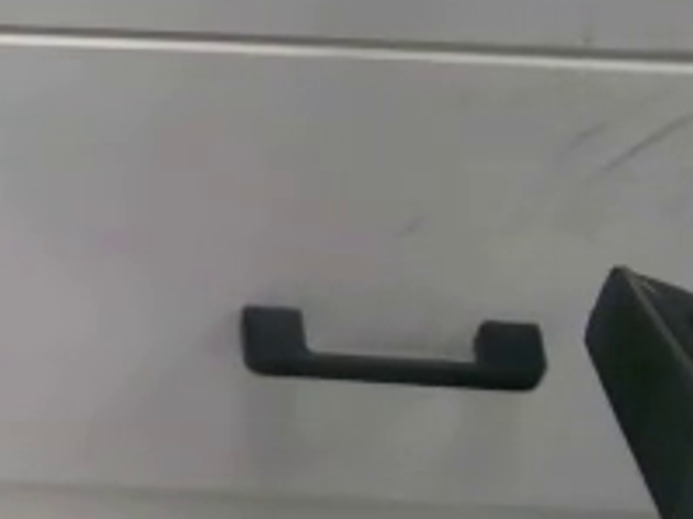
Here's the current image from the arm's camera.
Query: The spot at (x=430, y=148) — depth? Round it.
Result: The range from the camera to the spot at (x=430, y=148) is 15 inches.
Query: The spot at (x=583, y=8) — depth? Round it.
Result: The range from the camera to the spot at (x=583, y=8) is 13 inches.
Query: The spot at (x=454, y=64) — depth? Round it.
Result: The range from the camera to the spot at (x=454, y=64) is 14 inches.
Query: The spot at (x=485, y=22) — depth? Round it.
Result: The range from the camera to the spot at (x=485, y=22) is 13 inches.
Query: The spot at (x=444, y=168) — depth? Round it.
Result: The range from the camera to the spot at (x=444, y=168) is 15 inches.
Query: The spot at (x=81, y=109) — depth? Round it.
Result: The range from the camera to the spot at (x=81, y=109) is 13 inches.
